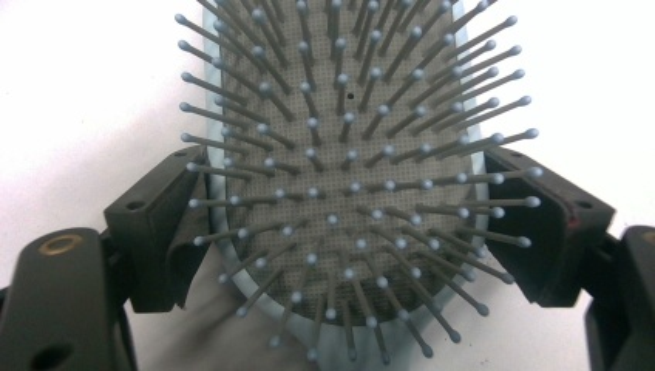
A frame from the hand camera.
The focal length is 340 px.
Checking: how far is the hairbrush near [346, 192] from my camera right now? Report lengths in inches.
~2.8 inches
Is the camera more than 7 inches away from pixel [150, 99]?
No
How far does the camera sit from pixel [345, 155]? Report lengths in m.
~0.072 meters
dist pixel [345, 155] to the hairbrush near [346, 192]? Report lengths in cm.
~0.8 centimeters
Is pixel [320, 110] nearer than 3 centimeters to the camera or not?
No
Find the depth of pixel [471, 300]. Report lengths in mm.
~61 millimeters
